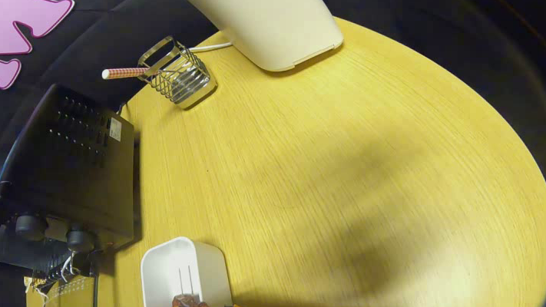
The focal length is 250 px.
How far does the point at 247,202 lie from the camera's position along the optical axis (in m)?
0.229

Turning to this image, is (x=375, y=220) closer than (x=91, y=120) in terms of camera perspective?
Yes

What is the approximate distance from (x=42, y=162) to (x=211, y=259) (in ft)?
0.706

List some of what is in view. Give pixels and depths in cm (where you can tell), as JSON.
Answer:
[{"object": "wire rack", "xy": [178, 72]}, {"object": "white toaster", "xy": [270, 11]}, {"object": "black toaster oven", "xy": [63, 176], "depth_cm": 20.0}, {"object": "round wooden table", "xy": [355, 191], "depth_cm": 19.3}, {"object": "white rectangular dish", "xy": [182, 272], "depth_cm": 19.7}]

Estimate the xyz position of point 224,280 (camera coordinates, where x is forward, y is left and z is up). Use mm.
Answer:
(181, 36, -120)

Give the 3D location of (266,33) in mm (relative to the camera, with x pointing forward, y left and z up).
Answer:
(249, -5, 153)

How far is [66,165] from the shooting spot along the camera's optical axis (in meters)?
0.212

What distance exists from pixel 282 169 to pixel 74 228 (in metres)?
0.229

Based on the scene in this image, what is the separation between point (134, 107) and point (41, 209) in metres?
0.385

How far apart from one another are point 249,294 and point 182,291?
0.067 m

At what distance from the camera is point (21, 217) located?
142 mm

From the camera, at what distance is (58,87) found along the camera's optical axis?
27.2 cm

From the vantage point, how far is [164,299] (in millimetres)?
171

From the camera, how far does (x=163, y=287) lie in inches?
7.09

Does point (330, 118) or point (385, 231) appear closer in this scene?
point (385, 231)

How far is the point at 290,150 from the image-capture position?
24.2cm

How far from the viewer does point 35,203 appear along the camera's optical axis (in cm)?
15.2

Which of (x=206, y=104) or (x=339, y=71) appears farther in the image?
(x=206, y=104)
